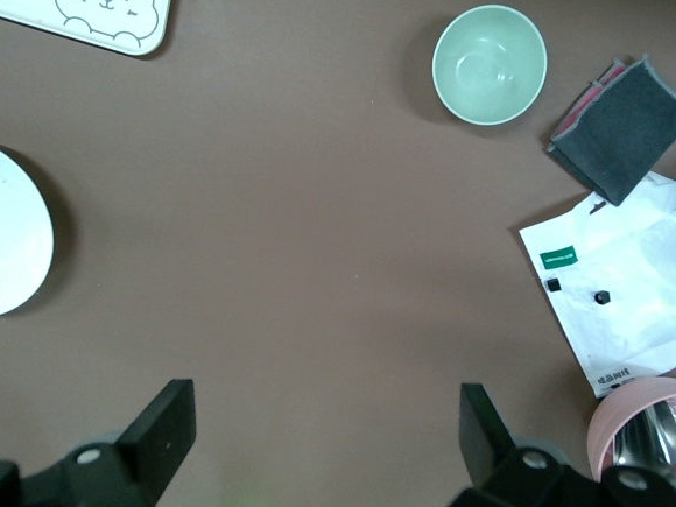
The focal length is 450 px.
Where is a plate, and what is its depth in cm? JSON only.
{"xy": [20, 238], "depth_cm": 55.5}
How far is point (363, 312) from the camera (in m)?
0.581
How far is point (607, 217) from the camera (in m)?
0.549
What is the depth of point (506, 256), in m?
0.567
